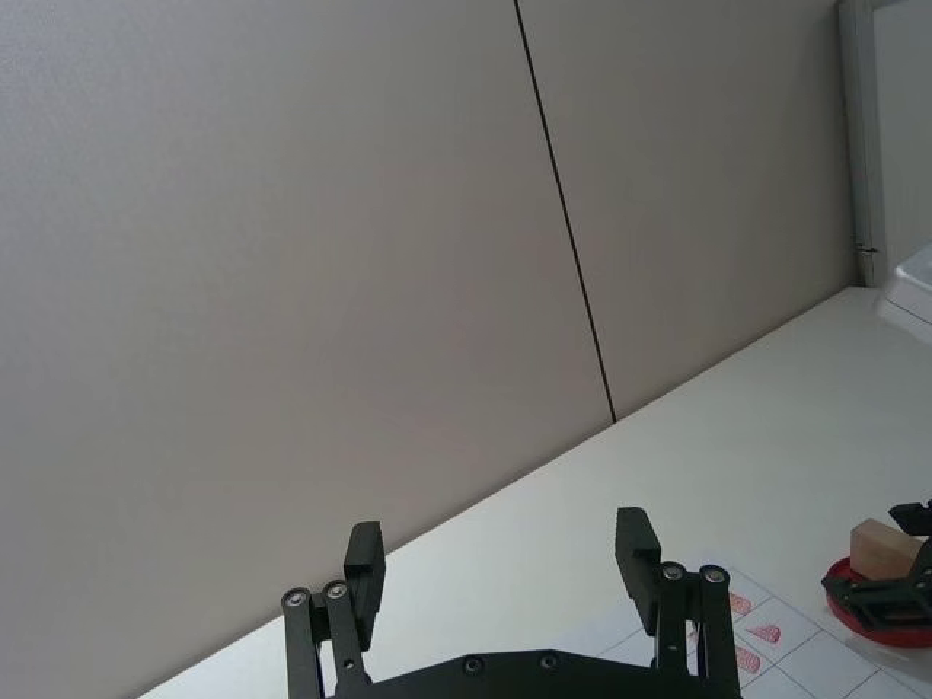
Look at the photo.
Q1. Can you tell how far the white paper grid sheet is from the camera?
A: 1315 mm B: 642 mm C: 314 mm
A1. C

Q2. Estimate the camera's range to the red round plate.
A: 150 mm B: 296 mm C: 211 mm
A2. B

